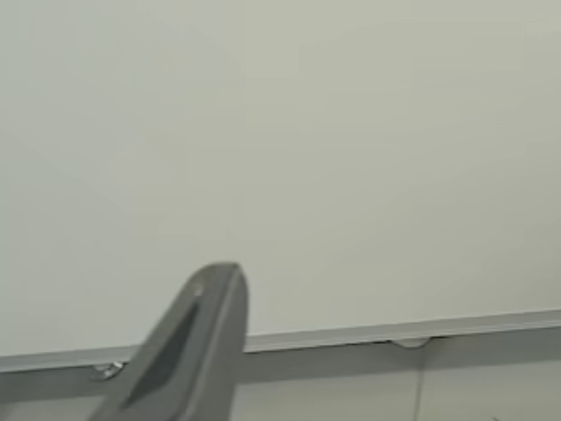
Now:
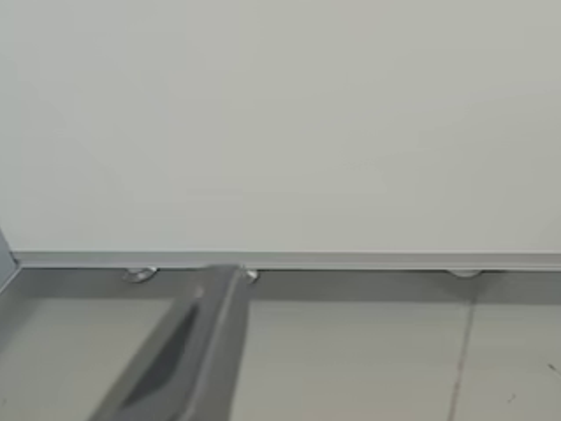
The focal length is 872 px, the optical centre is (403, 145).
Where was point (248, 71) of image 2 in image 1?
[202, 171]
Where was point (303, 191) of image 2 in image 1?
[259, 278]
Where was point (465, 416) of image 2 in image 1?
out of view
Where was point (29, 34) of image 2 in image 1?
out of view
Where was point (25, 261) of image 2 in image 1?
out of view
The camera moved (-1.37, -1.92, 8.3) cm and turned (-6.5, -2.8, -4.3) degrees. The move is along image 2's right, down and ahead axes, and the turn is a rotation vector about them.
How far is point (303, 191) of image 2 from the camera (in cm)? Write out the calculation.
In image 1: (259, 278)
Lens distortion: small
With the camera's turn undone = (259, 278) rotated by (6.5, 2.8, 4.3) degrees = (298, 168)
Parallax in y = 168 - 191 = -23 px
Pixels from centre = 168 - 145 = 23 px
Depth = (focal length * move down - pixels from centre * move ahead) / parallax = (872 * (-1.92) - 23 * 8.3) / (-23) = (-1674.24 - 190.9) / (-23) = -1865.14 / (-23) = 81.1 cm
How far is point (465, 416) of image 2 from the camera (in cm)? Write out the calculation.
In image 1: out of view, so can't triangulate
Depth by eye ~ 72.8 cm
